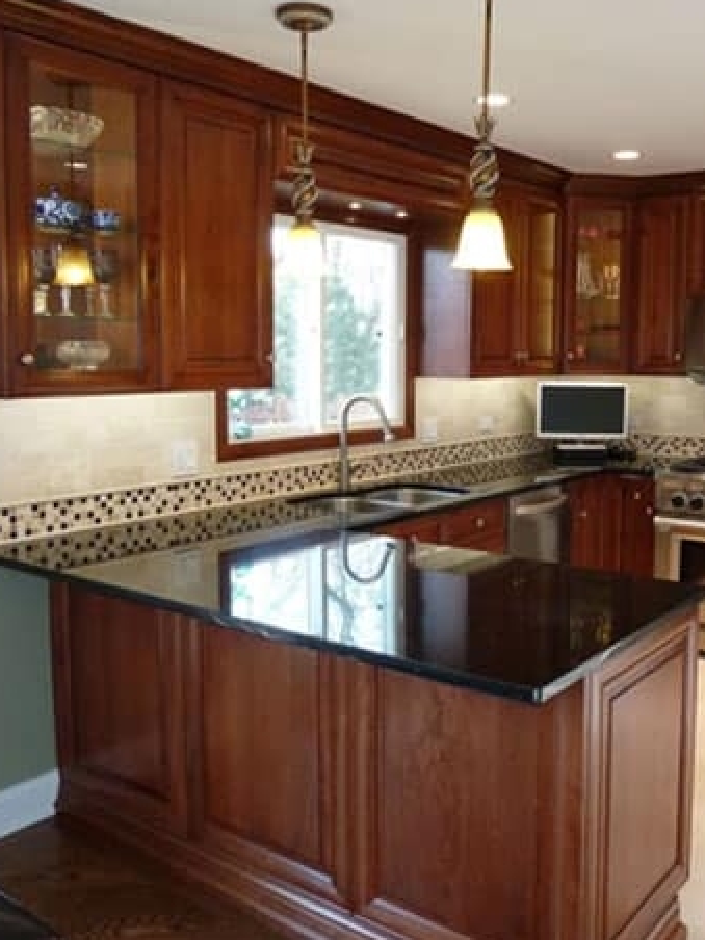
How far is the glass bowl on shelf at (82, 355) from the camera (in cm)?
277.9
